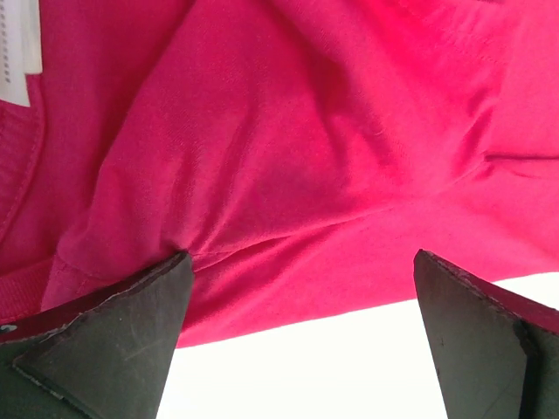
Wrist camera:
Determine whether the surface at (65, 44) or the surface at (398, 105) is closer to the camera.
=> The surface at (65, 44)
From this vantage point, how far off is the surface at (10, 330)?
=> 7.7 centimetres
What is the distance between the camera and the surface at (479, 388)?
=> 9.0 centimetres
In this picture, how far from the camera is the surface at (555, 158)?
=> 24.2 centimetres
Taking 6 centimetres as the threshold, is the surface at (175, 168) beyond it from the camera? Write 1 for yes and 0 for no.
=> 1
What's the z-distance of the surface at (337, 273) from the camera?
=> 19.1 centimetres
